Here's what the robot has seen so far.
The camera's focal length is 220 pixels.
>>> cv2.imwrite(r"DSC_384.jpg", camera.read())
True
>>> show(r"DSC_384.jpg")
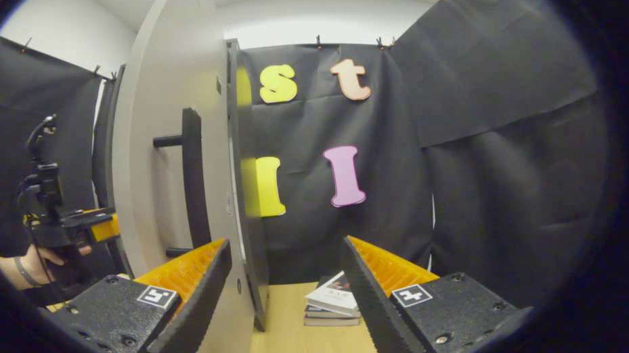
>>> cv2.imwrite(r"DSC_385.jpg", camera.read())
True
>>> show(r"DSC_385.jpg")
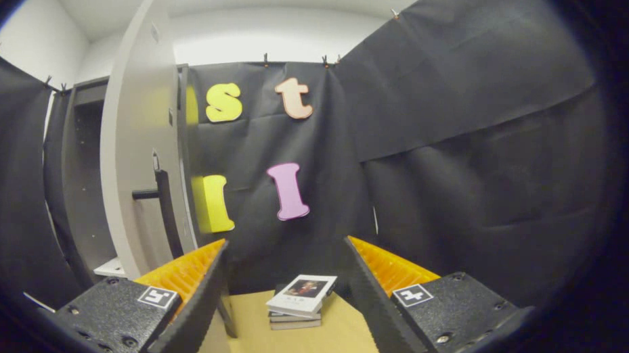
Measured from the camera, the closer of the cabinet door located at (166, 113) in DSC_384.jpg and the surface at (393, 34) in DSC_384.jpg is the cabinet door located at (166, 113) in DSC_384.jpg.
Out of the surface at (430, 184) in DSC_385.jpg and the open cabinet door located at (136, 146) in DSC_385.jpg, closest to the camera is the open cabinet door located at (136, 146) in DSC_385.jpg.
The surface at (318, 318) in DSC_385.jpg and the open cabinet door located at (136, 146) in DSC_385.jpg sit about 26.1 inches from each other.
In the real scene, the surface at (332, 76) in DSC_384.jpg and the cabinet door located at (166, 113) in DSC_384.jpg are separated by 39.0 inches, point to point.
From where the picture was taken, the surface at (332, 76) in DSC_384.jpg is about 38.2 inches away.
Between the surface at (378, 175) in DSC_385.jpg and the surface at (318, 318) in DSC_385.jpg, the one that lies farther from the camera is the surface at (378, 175) in DSC_385.jpg.
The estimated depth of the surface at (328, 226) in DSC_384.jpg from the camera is 35.4 inches.
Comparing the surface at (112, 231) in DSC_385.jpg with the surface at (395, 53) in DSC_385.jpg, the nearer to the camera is the surface at (112, 231) in DSC_385.jpg.
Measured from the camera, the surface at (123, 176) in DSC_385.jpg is 5.0 inches away.
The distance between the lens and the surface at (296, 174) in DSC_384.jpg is 36.9 inches.
